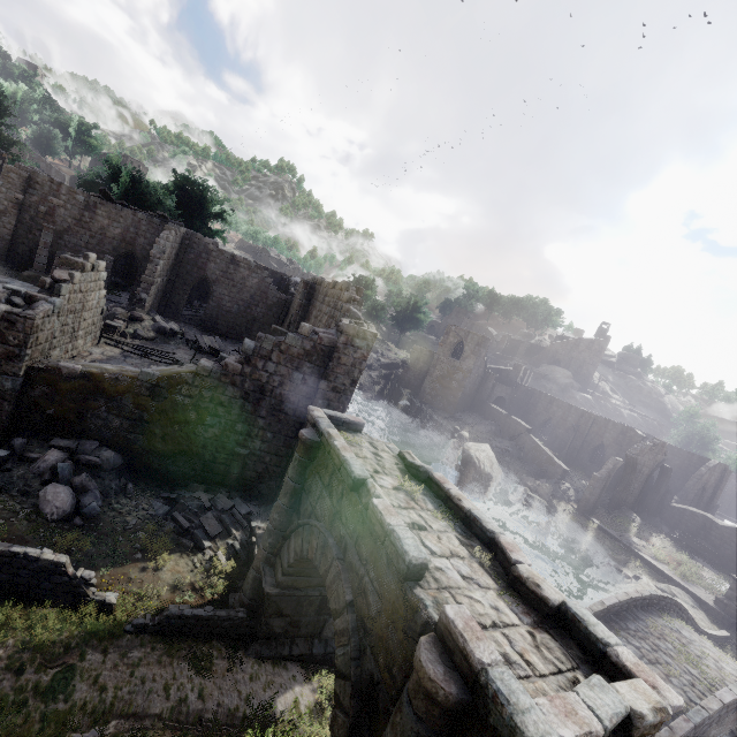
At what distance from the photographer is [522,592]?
549 centimetres

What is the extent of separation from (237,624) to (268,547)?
180cm

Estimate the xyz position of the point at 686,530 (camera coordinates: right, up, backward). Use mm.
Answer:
(30188, -15340, -34938)

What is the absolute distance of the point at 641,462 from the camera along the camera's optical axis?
34188mm

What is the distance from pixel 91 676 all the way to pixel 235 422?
7.43 m

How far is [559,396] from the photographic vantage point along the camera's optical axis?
2911 inches

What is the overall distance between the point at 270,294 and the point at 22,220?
1683cm

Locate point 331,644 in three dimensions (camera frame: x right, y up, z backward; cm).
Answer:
(-97, -714, -954)

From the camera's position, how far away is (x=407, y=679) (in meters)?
4.39

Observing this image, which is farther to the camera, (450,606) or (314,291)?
(314,291)

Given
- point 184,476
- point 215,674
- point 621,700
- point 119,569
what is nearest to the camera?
point 621,700

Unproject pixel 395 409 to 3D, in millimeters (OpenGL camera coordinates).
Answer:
(3527, -5328, -48031)

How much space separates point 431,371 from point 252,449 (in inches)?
1613

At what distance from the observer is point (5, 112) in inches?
1400

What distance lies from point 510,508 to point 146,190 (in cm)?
4808

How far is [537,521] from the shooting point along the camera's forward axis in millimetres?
30047

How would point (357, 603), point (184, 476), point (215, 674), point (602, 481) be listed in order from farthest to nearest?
point (602, 481), point (184, 476), point (215, 674), point (357, 603)

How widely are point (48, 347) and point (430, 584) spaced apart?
14560 millimetres

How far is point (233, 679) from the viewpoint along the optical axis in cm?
788

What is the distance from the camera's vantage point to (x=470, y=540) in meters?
6.59

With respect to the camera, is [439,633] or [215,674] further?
[215,674]

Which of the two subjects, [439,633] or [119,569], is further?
[119,569]

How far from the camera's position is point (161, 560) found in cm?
980
